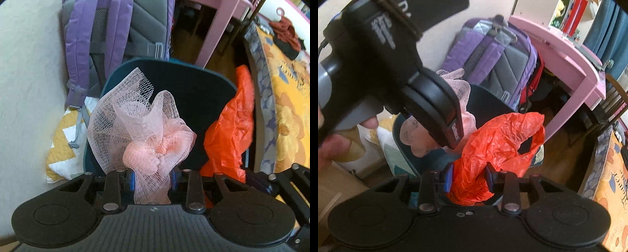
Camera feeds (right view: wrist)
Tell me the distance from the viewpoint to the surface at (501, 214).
Around 5.3 centimeters.
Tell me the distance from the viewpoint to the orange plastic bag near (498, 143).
Around 15.1 centimeters.
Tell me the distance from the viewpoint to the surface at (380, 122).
Around 51.8 centimeters.
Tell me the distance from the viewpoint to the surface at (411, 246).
Around 3.3 centimeters.
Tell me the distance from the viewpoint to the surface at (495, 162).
Around 14.9 centimeters.
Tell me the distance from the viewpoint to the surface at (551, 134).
Around 63.8 centimeters.
